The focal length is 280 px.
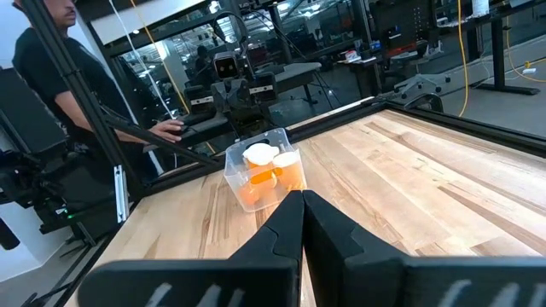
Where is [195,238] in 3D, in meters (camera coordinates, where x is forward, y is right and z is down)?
(0.477, -0.143, 0.148)

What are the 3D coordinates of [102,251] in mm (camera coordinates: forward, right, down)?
(547, -352, 196)

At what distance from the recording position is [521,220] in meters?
0.296

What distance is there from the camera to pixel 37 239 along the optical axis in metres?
2.610

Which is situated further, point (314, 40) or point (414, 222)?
point (314, 40)

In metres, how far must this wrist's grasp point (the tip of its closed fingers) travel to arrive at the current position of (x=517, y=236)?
0.296

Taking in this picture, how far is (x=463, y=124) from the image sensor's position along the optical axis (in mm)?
514

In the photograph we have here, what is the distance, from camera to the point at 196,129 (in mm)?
1127

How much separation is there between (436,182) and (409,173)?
0.164ft

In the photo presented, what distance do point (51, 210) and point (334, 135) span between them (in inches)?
31.55

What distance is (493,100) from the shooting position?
2.748 metres

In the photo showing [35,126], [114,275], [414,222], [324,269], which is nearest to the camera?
[114,275]

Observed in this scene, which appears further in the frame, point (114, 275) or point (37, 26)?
point (37, 26)

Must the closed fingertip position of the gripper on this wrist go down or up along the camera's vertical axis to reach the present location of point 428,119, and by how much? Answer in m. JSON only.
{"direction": "up", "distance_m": 0.092}

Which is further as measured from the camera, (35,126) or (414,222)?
(35,126)

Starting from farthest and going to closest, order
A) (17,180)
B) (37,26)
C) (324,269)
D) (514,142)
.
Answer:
(17,180), (37,26), (514,142), (324,269)

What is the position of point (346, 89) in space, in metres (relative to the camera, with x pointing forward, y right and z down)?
(3.793, 0.935, -0.867)

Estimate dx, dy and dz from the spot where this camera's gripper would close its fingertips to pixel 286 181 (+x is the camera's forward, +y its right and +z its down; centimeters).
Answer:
(37.6, 0.3, 3.1)

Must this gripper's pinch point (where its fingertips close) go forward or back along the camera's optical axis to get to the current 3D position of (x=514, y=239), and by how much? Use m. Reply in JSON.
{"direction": "forward", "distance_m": 0.170}

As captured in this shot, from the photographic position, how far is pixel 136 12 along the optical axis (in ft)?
11.057

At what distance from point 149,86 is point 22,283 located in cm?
243.9

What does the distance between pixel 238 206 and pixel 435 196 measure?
33.5 cm

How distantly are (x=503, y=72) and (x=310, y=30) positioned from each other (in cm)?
224.3

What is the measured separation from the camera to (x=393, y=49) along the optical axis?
2.322 meters

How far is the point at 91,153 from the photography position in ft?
2.581

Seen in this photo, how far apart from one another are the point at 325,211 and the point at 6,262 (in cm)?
363.9

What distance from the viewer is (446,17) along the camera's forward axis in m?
2.454
